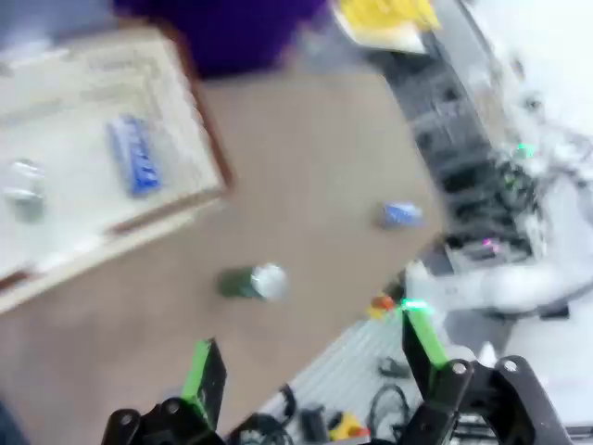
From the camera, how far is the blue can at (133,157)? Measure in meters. It's 0.450 m away.
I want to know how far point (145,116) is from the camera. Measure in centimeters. Its depth is about 48.0 cm.
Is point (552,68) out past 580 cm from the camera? Nope
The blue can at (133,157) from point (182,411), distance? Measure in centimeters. Around 45.8 cm, point to point.
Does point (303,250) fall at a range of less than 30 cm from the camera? Nope
